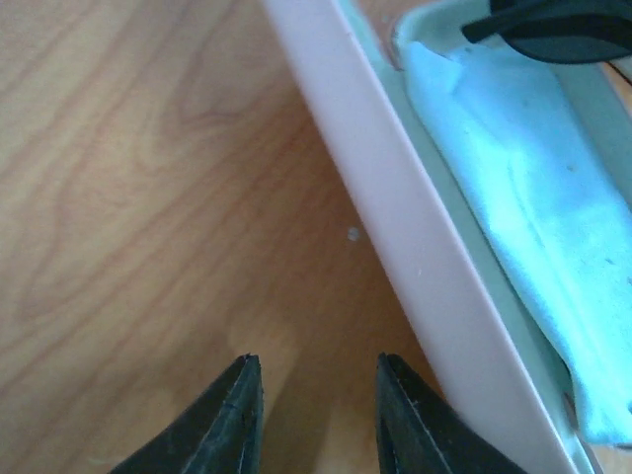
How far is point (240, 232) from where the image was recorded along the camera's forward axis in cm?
11.1

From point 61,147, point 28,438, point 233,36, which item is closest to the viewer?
point 28,438

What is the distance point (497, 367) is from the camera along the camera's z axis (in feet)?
0.214

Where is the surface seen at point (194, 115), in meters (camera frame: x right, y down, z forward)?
(-0.036, -0.038, 0.118)

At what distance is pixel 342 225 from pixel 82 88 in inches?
3.35

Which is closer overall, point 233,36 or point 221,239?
point 221,239

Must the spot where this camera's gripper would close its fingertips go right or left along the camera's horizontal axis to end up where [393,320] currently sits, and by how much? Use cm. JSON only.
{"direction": "right", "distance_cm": 2.4}

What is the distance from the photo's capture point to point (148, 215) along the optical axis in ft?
0.338

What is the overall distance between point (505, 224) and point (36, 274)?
123 millimetres

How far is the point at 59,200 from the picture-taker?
97 mm

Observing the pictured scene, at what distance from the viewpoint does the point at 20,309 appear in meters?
0.086

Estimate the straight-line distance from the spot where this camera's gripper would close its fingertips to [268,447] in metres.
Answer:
0.021

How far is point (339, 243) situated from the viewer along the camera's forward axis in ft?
0.397

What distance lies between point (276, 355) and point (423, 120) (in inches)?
3.14

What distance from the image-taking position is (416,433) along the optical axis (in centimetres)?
6.4

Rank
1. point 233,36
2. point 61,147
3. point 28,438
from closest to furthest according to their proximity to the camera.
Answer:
1. point 28,438
2. point 61,147
3. point 233,36

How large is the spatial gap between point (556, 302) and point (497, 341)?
56 mm

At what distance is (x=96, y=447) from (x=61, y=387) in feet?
0.050

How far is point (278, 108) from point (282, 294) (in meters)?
0.063

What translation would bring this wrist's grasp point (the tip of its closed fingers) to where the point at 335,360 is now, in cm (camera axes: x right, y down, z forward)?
(0.5, 0.0, 1.4)

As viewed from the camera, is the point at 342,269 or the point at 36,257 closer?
the point at 36,257

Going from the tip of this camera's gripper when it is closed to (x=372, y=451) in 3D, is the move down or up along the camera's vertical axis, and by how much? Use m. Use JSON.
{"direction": "down", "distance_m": 0.023}

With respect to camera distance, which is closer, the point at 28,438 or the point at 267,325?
the point at 28,438

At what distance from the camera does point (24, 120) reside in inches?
3.92

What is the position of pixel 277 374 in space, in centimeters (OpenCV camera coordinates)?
(-0.9, 3.6, 10.2)

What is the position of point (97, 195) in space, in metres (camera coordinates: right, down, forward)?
(-0.056, -0.011, 0.100)

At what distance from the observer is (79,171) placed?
10.0 cm
